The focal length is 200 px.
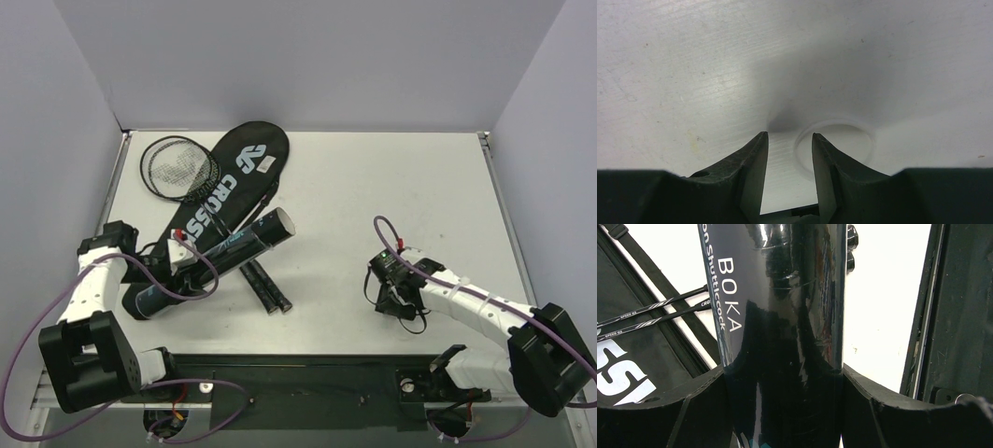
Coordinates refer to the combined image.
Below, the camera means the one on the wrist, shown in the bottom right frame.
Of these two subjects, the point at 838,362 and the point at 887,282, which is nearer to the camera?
the point at 838,362

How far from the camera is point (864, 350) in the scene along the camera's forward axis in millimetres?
258

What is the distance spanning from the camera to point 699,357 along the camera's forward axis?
0.253 meters

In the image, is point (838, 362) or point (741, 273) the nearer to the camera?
point (741, 273)

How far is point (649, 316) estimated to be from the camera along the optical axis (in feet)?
0.840

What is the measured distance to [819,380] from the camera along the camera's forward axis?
0.089m

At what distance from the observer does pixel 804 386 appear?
0.087 meters

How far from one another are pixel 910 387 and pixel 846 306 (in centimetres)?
13.0

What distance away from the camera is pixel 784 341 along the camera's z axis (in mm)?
80

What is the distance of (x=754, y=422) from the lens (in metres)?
0.095

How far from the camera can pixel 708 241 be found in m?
0.077

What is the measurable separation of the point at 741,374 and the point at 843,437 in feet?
0.210

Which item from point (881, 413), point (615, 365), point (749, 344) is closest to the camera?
point (881, 413)

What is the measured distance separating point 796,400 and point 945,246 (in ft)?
1.077

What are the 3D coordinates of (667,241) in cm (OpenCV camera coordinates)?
(-18.0, -13.7, 28.3)

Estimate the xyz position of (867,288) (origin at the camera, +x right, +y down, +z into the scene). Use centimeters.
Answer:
(9.9, -6.8, 27.1)
